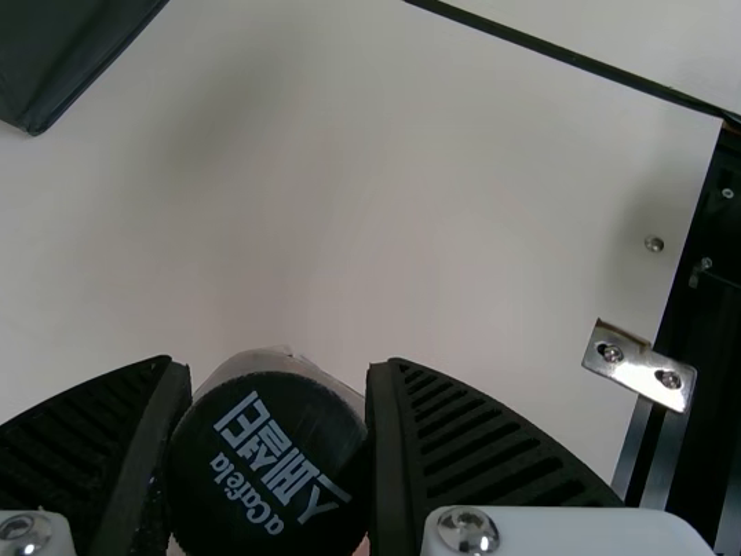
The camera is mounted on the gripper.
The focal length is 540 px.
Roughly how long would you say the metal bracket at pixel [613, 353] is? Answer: Approximately 7.2 cm
